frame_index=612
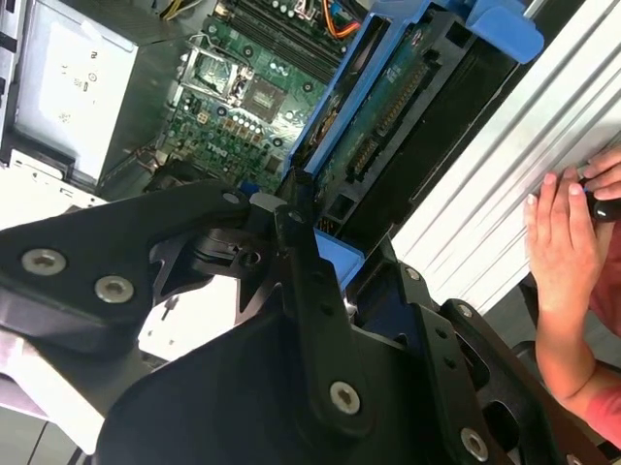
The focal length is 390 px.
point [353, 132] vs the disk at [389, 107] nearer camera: the disk at [389, 107]
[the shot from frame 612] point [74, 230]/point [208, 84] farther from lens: point [208, 84]
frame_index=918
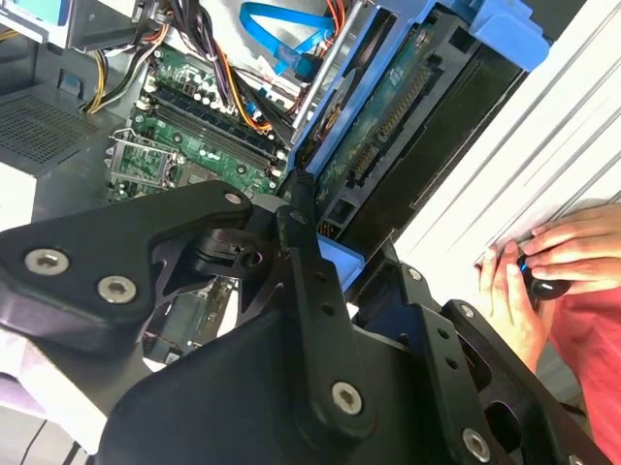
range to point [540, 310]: 47.6 cm
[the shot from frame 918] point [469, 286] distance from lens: 52.5 cm
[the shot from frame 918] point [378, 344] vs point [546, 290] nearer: point [378, 344]
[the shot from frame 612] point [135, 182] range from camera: 41.7 cm
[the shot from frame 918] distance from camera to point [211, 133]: 40.6 cm
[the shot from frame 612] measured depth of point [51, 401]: 6.5 cm
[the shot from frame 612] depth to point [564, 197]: 46.8 cm
